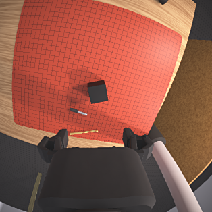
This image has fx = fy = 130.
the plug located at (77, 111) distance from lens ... 14 inches.
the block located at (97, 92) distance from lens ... 12 inches.
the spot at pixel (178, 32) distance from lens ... 12 inches.
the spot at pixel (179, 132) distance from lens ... 24 inches.
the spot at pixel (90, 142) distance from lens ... 17 inches.
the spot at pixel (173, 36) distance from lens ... 12 inches.
